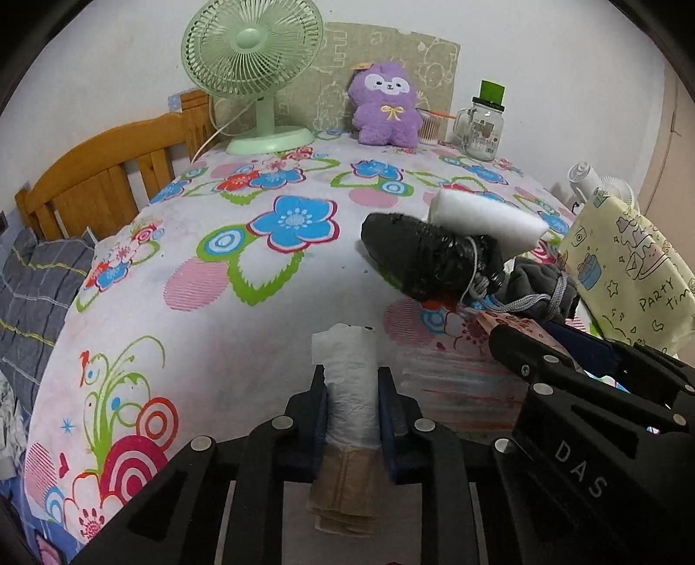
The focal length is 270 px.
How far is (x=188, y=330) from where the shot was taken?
147 millimetres

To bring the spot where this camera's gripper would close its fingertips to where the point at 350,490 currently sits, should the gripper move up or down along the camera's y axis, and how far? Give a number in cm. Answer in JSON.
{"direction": "down", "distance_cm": 2.9}

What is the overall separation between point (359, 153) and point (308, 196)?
7.49 inches

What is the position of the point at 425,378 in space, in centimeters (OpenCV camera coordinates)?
(4.0, 4.0, 13.6)

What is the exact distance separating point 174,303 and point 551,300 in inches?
10.32

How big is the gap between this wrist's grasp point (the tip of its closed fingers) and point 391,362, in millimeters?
26

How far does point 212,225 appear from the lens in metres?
0.227

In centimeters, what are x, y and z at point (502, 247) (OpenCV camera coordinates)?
(9.3, -3.4, 14.2)

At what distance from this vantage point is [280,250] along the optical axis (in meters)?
0.203

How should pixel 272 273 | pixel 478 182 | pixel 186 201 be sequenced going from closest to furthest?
pixel 272 273 → pixel 186 201 → pixel 478 182

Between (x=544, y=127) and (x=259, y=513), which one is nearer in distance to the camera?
(x=259, y=513)

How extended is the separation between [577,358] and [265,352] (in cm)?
17.7

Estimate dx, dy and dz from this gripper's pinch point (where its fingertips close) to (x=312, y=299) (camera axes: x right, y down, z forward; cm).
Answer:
(-2.4, -3.8, 4.0)

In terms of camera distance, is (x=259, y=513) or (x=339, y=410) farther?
(x=339, y=410)

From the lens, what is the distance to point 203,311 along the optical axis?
158mm

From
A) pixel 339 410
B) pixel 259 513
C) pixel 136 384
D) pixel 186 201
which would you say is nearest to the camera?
pixel 259 513

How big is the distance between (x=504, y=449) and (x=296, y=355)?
11.2 cm

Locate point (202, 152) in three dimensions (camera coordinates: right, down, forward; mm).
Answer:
(-333, -339, 464)

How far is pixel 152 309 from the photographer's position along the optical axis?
0.155 meters

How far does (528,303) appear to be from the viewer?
0.499ft

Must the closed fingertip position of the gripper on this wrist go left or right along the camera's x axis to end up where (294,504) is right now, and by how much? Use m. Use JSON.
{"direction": "left", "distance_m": 0.024}

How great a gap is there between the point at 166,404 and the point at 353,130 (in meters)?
0.629

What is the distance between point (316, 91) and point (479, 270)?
56.9cm

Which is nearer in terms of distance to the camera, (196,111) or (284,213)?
(284,213)

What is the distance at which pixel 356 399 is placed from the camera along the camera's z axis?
9.8 centimetres

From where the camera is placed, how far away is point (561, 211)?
0.348m

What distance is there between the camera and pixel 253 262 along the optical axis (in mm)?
193
